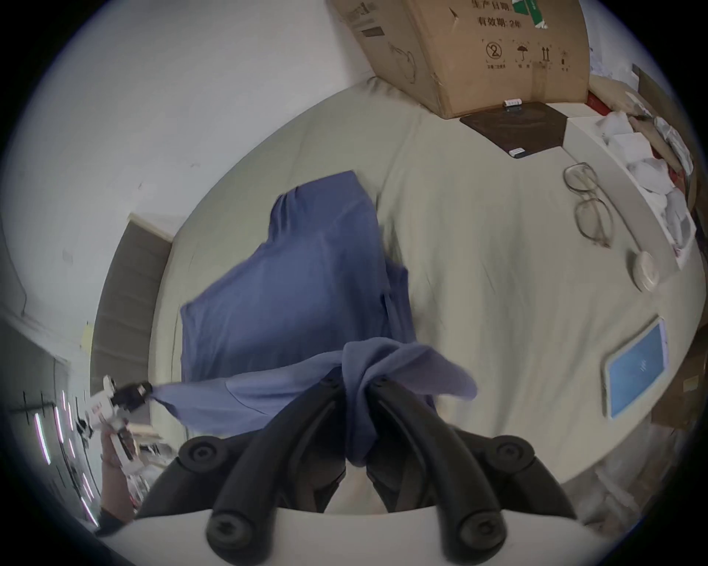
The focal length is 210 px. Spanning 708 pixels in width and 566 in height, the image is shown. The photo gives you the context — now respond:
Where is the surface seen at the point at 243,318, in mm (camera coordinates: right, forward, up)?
(-201, 344, -64)

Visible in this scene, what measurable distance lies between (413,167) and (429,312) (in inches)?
9.34

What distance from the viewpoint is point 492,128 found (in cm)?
25.8

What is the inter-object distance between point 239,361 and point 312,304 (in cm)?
18.2

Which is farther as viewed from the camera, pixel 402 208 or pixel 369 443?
pixel 402 208

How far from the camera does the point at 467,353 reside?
18.6 centimetres

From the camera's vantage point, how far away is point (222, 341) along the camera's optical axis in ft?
1.17

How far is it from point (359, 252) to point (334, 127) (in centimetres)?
44.5

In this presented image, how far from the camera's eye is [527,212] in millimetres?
197

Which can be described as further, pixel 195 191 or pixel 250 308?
pixel 195 191

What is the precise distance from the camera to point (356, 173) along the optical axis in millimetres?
351

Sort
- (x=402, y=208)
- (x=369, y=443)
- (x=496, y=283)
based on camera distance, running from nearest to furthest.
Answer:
(x=369, y=443)
(x=496, y=283)
(x=402, y=208)

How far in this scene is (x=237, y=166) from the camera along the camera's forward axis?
2.537 feet

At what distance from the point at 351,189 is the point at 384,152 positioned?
0.11 metres

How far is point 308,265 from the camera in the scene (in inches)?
12.06

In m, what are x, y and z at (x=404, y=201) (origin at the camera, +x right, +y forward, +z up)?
(0.074, 0.283, 0.118)

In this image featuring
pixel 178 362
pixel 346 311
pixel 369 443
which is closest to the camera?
pixel 369 443

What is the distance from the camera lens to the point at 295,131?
1.960 ft

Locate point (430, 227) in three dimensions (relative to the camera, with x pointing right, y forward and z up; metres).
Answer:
(0.099, 0.252, 0.072)

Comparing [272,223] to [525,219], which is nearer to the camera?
[525,219]

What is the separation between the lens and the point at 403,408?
0.07 metres

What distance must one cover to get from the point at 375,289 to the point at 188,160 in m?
1.14

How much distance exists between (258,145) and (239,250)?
65.7cm
